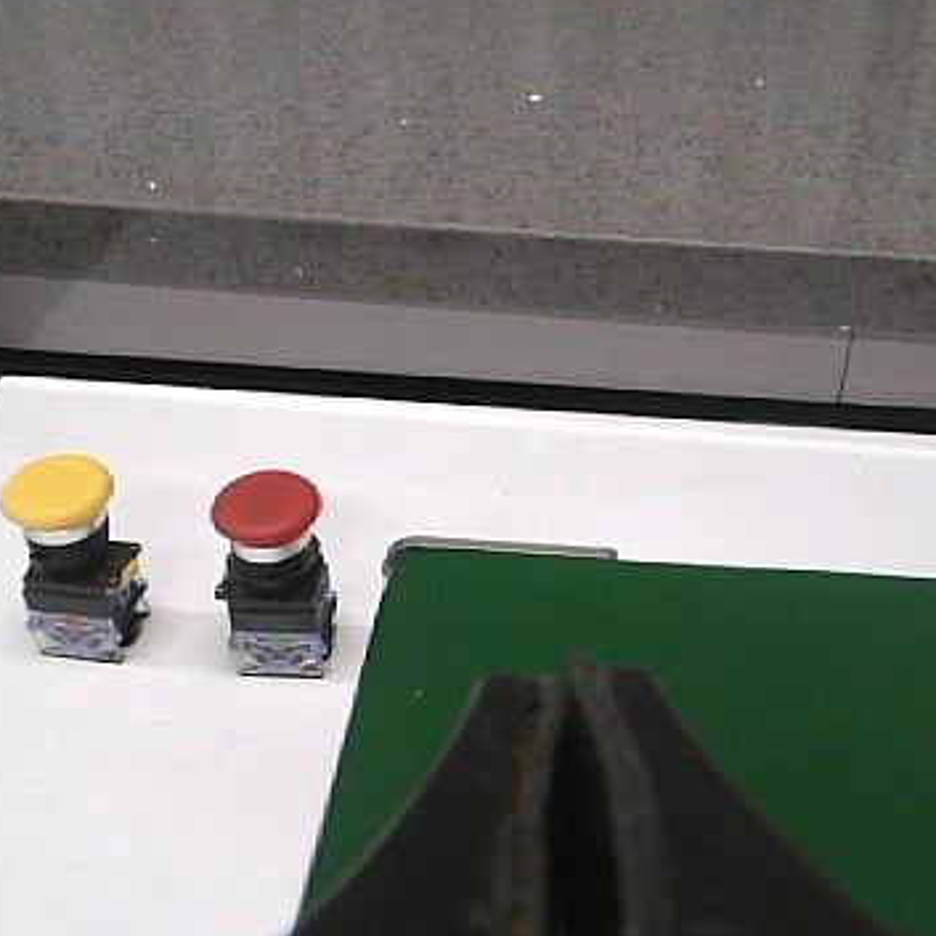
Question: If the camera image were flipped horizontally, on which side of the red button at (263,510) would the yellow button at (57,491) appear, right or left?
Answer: Right

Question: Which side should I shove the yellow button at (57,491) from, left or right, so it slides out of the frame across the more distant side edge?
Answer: Left

